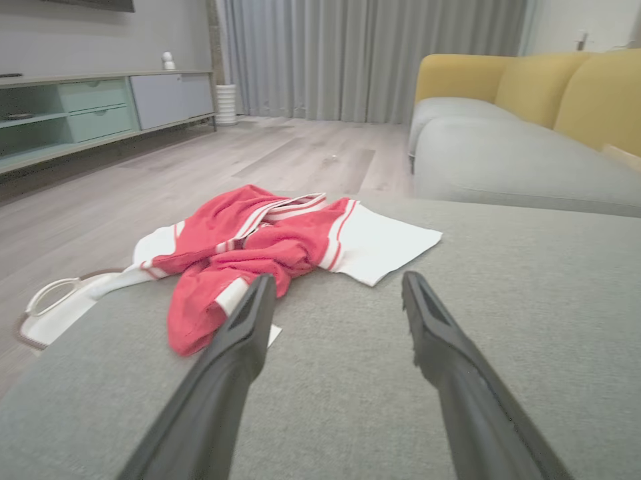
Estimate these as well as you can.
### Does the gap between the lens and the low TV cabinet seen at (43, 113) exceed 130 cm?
Yes

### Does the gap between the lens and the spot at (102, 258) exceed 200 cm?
No

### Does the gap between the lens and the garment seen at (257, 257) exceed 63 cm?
No

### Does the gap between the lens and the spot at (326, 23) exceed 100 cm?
Yes

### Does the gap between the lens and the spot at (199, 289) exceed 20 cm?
Yes

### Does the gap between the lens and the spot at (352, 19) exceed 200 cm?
Yes

